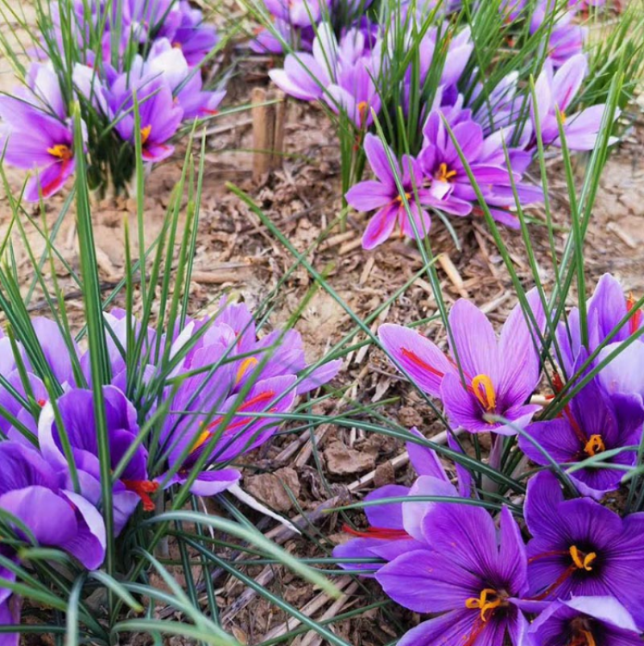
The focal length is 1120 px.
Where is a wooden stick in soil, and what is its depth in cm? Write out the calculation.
Location: (262, 134)
Endpoints: (262, 88), (262, 183)
Span in pixels = 183 - 88 = 95 px
Actual span: about 5.6 cm
Distance = focal length * actual span / span in pixels = 1120 * 5.6 / 95 = 66.0 cm
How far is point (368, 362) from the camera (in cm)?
54.9
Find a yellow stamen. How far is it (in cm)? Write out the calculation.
Location: (485, 391)
Endpoints: (477, 374), (492, 410)
Span in pixels = sqrt((492 - 477)^2 + (410 - 374)^2) = 39 px
Actual span: about 1.4 cm
Distance = focal length * actual span / span in pixels = 1120 * 1.4 / 39 = 40.2 cm
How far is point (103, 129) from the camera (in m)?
0.595
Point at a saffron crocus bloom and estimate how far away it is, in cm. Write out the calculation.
Location: (478, 363)
Endpoints: (383, 347), (538, 378)
Span in pixels = sqrt((538 - 383)^2 + (378 - 347)^2) = 158 px
Actual span: about 6.1 cm
Distance = focal length * actual span / span in pixels = 1120 * 6.1 / 158 = 43.2 cm
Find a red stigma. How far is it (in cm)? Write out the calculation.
Location: (377, 532)
Endpoints: (342, 530), (410, 536)
Span in pixels = sqrt((410 - 342)^2 + (536 - 530)^2) = 68 px
Actual span: about 2.7 cm
Distance = focal length * actual span / span in pixels = 1120 * 2.7 / 68 = 44.5 cm
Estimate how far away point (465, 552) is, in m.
0.398
